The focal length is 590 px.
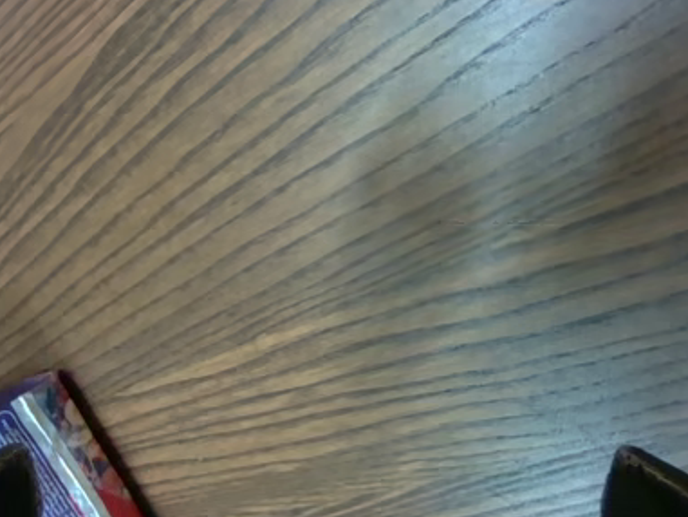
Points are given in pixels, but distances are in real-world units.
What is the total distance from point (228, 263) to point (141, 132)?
0.056 meters

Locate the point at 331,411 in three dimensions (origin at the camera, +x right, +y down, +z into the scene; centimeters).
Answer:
(-0.5, 5.7, 21.8)

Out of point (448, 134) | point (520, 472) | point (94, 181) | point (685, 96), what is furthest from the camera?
point (94, 181)

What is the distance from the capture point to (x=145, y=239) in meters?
0.223

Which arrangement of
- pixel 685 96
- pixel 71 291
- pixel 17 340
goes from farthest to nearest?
1. pixel 17 340
2. pixel 71 291
3. pixel 685 96

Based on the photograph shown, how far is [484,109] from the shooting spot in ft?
0.544

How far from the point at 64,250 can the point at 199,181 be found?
7.8 cm

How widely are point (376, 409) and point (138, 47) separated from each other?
151 mm

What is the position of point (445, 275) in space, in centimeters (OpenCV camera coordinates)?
(3.1, 0.5, 18.5)

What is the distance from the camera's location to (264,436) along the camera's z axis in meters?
0.233

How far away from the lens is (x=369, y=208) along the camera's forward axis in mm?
187

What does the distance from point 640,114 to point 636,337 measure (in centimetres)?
6.2

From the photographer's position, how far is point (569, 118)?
159 millimetres

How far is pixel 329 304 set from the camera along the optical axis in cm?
20.3

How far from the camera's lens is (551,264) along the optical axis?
6.80 inches

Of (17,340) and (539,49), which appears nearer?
(539,49)

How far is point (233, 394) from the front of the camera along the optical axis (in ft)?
0.762

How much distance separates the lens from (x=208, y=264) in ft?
0.710

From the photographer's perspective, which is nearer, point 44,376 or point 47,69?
point 47,69

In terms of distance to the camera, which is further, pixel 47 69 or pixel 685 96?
pixel 47 69

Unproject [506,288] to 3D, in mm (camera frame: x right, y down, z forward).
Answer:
(49, 9, 180)

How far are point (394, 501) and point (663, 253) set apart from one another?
129 millimetres

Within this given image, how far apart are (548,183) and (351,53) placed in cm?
6.8
